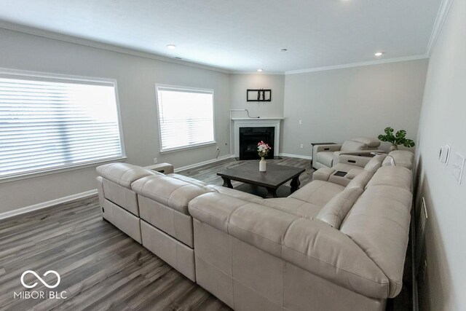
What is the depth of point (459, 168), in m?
1.04
